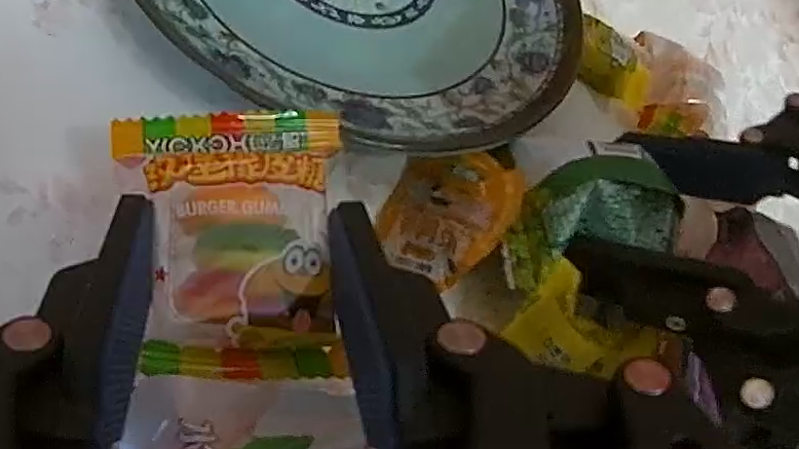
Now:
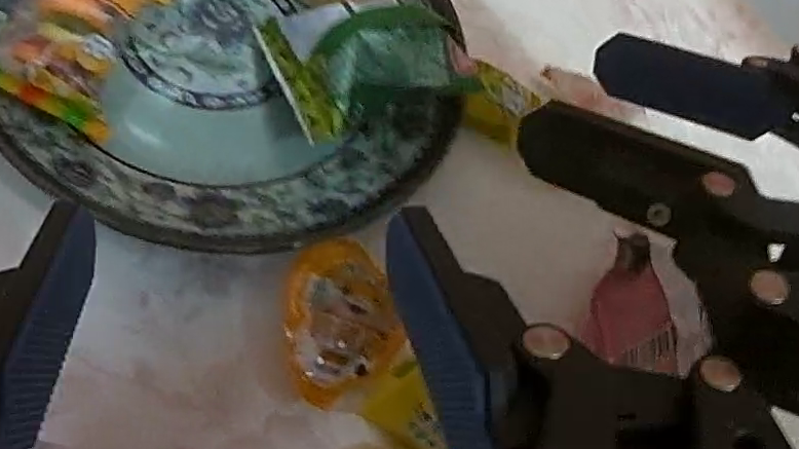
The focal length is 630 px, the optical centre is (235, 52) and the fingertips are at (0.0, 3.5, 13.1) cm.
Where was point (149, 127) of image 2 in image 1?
[296, 34]
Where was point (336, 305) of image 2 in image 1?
[477, 211]
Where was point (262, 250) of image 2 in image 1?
[411, 155]
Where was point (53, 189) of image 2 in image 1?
[211, 77]
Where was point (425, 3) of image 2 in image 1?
out of view
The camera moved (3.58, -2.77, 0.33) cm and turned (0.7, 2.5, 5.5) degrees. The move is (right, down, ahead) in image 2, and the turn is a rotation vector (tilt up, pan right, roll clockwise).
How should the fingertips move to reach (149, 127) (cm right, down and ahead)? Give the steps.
Match in image 1: (296, 34)
Lens distortion: small
With the camera's turn undone = (296, 34) rotated by (-0.7, -2.5, -5.5) degrees = (267, 37)
Disparity in x = 267 − 149 = 118 px
Pixels from centre = 267 − 235 = 32 px
Depth = (focal length × move right − pixels from centre × move ahead) / disparity = (630 × 3.58 − 32 × 0.33) / 118 = (2255.4 − 10.56) / 118 = 2244.84 / 118 = 19.0 cm
Right of the camera = (x − centre x) × depth / focal length = (149 − 235) × 19.0 / 630 = -2.6 cm
Down from the camera = (y − centre y) × depth / focal length = (127 − 52) × 19.0 / 630 = 2.3 cm
Offset = (right, down, depth) − fingertips = (-2.6, 2.3, 19.0) − (0.0, 3.5, 13.1) = (-2.6, -1.2, 5.9) cm
Between the fingers? no
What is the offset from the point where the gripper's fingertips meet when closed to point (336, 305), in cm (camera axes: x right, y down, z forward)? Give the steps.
Match in image 1: (477, 211)
Lens distortion: too large to triangulate
Depth by eye ≈ 15.1 cm
Right of the camera ≈ 2.6 cm
Down from the camera ≈ 6.5 cm
Offset = (right, down, depth) − fingertips = (2.6, 6.5, 15.1) − (0.0, 3.5, 13.1) = (2.6, 3.0, 2.0) cm
Between the fingers? no
